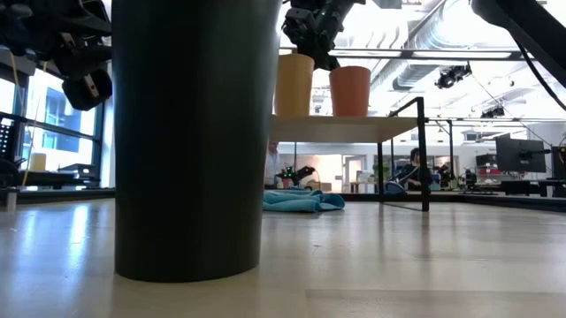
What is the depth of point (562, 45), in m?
0.408
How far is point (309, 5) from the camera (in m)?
0.619
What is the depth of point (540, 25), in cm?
42.1
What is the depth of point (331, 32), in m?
0.577
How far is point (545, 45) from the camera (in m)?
0.417
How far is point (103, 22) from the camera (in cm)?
32.3
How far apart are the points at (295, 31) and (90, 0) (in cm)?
37.3
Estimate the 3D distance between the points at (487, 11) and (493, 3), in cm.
2.9
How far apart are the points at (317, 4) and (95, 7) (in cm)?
41.8
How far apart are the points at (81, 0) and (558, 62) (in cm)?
65.2
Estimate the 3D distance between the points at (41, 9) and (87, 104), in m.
0.124
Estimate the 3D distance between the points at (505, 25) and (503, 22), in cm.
0.6
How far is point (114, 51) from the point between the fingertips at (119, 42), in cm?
1.3
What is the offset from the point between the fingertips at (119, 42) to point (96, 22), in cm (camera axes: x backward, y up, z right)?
0.9, 1.9, -2.0
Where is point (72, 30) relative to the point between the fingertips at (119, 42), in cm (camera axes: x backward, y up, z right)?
1.7, 0.7, -4.1
